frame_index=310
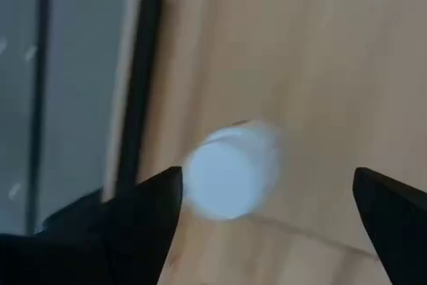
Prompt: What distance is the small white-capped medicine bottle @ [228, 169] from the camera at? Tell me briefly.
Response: Looks like 151 millimeters.

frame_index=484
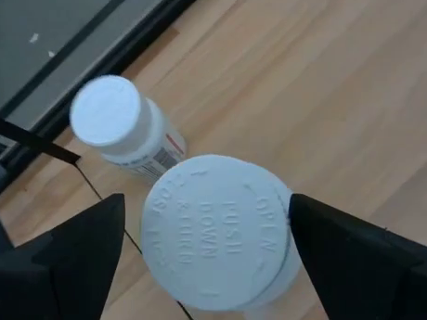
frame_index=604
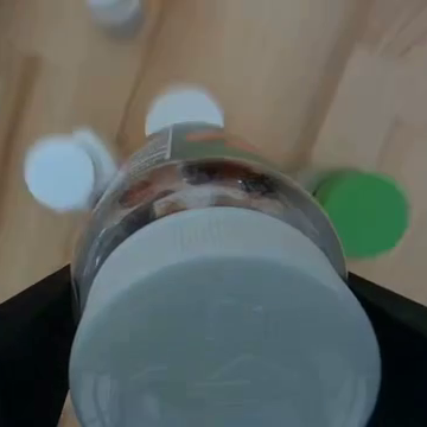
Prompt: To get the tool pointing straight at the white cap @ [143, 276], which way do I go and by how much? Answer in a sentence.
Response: Correction is 14 millimeters to the left and 27 millimeters up.

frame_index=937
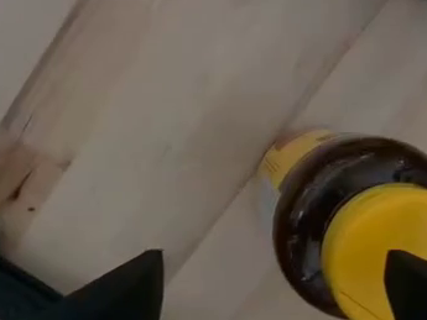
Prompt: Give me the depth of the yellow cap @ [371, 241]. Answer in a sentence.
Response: The depth is 120 millimeters.

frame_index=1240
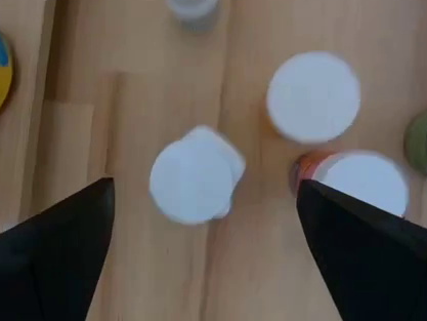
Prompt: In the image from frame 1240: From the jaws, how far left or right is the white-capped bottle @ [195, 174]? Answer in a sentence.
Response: It comes to 4 millimeters to the left.

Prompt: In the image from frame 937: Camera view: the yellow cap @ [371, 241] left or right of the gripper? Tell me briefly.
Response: Confirmed: right.

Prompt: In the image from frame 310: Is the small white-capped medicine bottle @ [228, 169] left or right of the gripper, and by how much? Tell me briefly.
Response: Probably 21 millimeters to the left.

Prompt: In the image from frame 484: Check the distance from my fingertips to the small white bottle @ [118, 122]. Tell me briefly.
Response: Close to 82 millimeters.

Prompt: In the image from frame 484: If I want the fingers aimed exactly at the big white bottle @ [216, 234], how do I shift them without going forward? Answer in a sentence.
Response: The offset is 0 millimeters to the right and 1 millimeter down.

